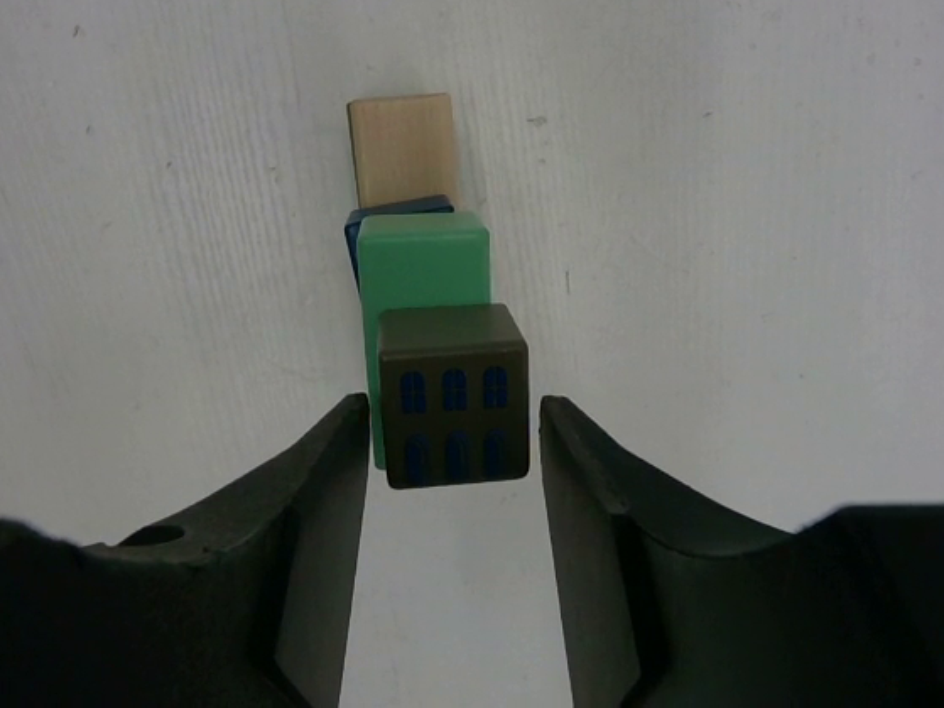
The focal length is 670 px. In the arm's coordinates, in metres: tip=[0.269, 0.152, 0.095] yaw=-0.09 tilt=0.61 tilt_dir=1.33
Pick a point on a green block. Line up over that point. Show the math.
Green block: pixel (421, 261)
Spot straight below the gripper: (460, 392)
Error right in the picture ≈ -0.009 m
Error up in the picture ≈ 0.028 m
Picture right, in the arm's axes = (cos(yaw), sin(yaw)) = (cos(-0.09), sin(-0.09)) = (0.996, -0.090)
Picture up, in the arm's axes = (-sin(yaw), cos(yaw)) = (0.090, 0.996)
Move = error right * picture right + error up * picture up = -0.009 * (0.996, -0.090) + 0.028 * (0.090, 0.996) = (-0.006, 0.029) m
Goal = tip + move = (0.269, 0.152) + (-0.006, 0.029) = (0.263, 0.181) m
Length of the move = sqrt((-0.006)^2 + 0.029^2) = 0.030 m
Already lined up (within 0.02 m)? 0.030 >= 0.02, so no
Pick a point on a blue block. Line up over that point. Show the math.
Blue block: pixel (443, 200)
Spot straight below the gripper: (460, 392)
Error right in the picture ≈ 0.001 m
Error up in the picture ≈ 0.036 m
Picture right, in the arm's axes = (cos(yaw), sin(yaw)) = (cos(-0.09), sin(-0.09)) = (0.996, -0.090)
Picture up, in the arm's axes = (-sin(yaw), cos(yaw)) = (0.090, 0.996)
Move = error right * picture right + error up * picture up = 0.001 * (0.996, -0.090) + 0.036 * (0.090, 0.996) = (0.004, 0.036) m
Goal = tip + move = (0.269, 0.152) + (0.004, 0.036) = (0.273, 0.188) m
Length of the move = sqrt(0.004^2 + 0.036^2) = 0.036 m
Already lined up (within 0.02 m)? 0.036 >= 0.02, so no
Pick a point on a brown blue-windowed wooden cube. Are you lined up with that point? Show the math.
Brown blue-windowed wooden cube: pixel (450, 362)
Spot straight below the gripper: (460, 392)
Error right in the picture ≈ -0.004 m
Error up in the picture ≈ 0.015 m
Picture right, in the arm's axes = (cos(yaw), sin(yaw)) = (cos(-0.09), sin(-0.09)) = (0.996, -0.090)
Picture up, in the arm's axes = (-sin(yaw), cos(yaw)) = (0.090, 0.996)
Move = error right * picture right + error up * picture up = -0.004 * (0.996, -0.090) + 0.015 * (0.090, 0.996) = (-0.003, 0.015) m
Goal = tip + move = (0.269, 0.152) + (-0.003, 0.015) = (0.266, 0.167) m
Length of the move = sqrt((-0.003)^2 + 0.015^2) = 0.015 m
Lined up (within 0.02 m)? 0.015 < 0.02, so yes
